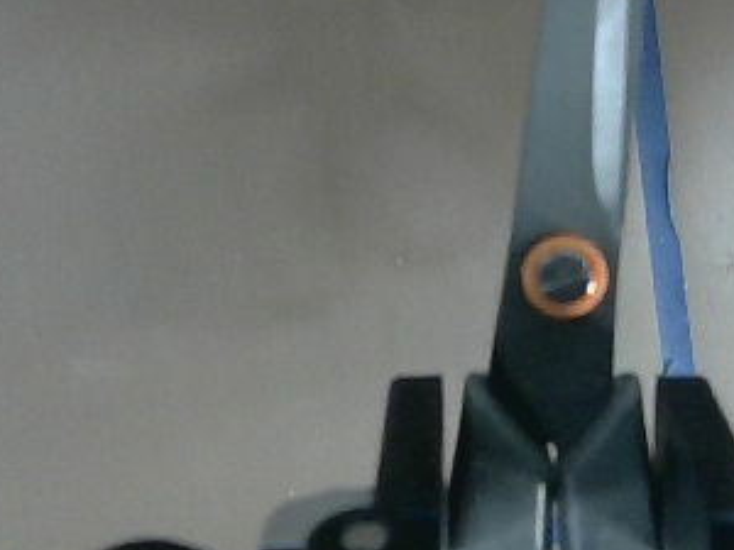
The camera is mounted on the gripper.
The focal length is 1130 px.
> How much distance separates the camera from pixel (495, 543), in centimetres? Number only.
13.2
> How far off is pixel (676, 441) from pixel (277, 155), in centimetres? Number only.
23.0
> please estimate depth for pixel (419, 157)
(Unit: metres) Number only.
0.344
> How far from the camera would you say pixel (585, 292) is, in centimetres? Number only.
13.4
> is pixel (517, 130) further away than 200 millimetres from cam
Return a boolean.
true
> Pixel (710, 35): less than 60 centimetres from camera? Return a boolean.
true
